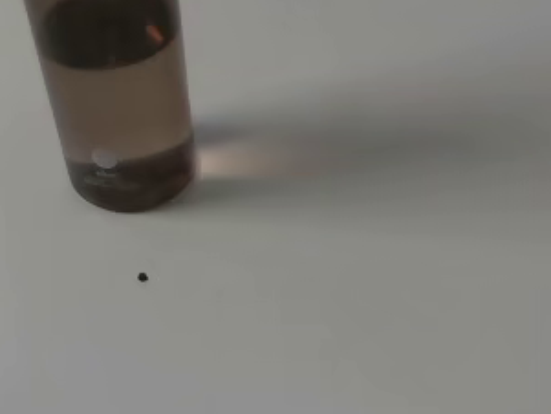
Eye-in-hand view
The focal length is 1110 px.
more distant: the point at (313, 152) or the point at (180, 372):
point at (313, 152)
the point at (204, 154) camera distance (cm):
56.5
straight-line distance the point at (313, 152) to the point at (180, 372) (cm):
15.2
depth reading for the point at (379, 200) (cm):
53.8
